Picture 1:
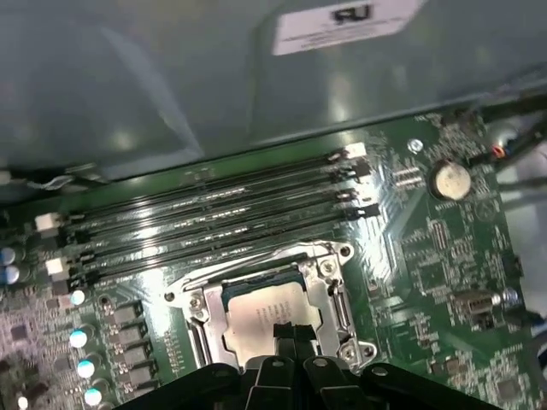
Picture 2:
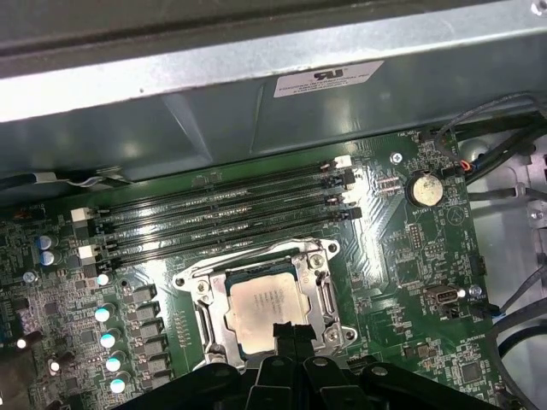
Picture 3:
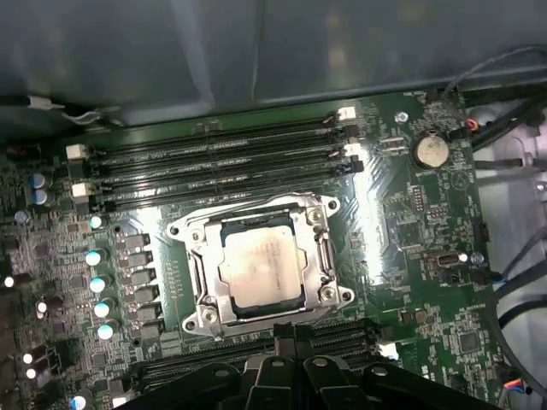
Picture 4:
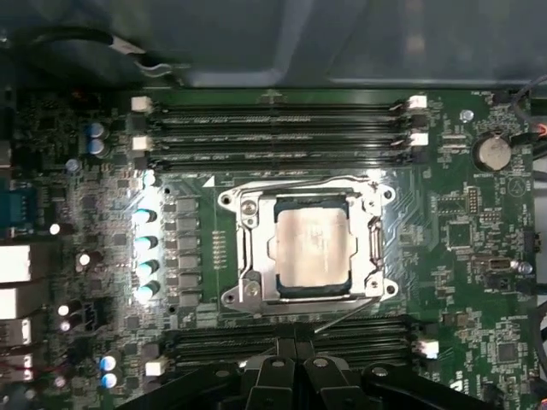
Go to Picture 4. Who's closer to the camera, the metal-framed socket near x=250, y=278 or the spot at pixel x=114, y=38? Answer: The spot at pixel x=114, y=38.
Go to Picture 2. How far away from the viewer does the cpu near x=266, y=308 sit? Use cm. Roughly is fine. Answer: 20 cm.
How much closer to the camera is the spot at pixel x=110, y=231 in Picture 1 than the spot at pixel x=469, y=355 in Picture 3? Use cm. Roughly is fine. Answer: 4 cm.
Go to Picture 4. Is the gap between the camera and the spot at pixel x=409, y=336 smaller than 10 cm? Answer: No.
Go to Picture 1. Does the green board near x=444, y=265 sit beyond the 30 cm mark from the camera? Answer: No.
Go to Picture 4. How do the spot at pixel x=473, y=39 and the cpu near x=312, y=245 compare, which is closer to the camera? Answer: The spot at pixel x=473, y=39.
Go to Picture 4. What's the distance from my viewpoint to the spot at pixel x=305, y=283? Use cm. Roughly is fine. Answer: 19 cm.
